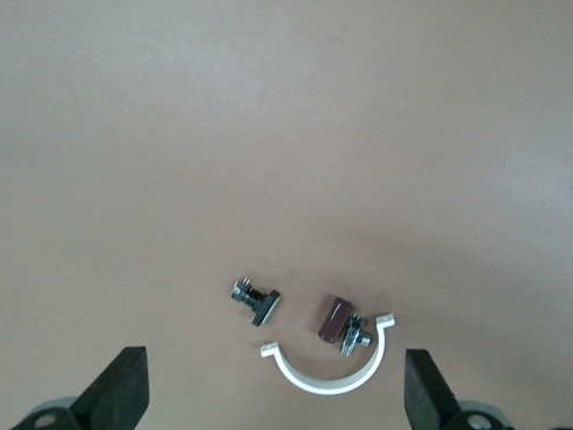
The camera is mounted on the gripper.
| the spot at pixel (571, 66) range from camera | 560 mm |
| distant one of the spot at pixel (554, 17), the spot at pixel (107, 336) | the spot at pixel (107, 336) |
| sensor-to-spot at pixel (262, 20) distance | 584 mm |
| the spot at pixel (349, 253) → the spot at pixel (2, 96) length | 542 mm |
